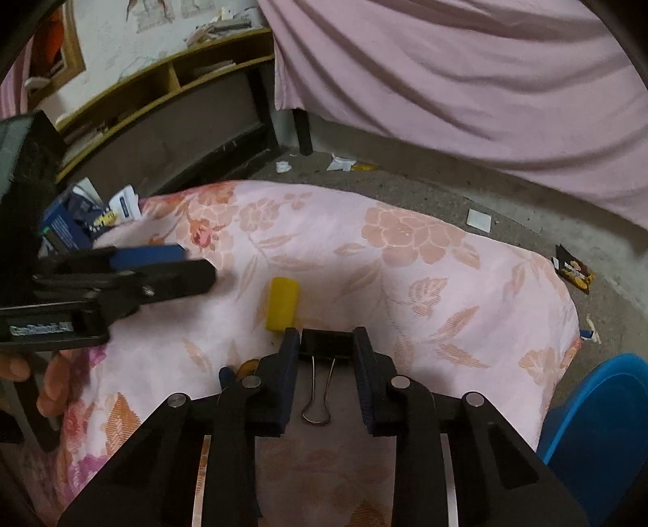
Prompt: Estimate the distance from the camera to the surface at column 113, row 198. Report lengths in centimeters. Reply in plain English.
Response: About 21.5 cm from the camera.

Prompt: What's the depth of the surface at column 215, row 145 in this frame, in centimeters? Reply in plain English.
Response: That's 111.2 cm.

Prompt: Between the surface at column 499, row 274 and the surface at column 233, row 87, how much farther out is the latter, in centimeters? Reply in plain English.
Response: Roughly 86.3 cm.

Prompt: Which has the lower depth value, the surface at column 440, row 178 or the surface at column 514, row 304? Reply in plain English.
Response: Pretty sure it's the surface at column 514, row 304.

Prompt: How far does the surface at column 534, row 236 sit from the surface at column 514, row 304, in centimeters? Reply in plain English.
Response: Roughly 94.8 cm in a straight line.

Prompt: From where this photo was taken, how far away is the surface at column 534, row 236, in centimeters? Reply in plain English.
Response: The camera is 69.6 cm from the surface at column 534, row 236.

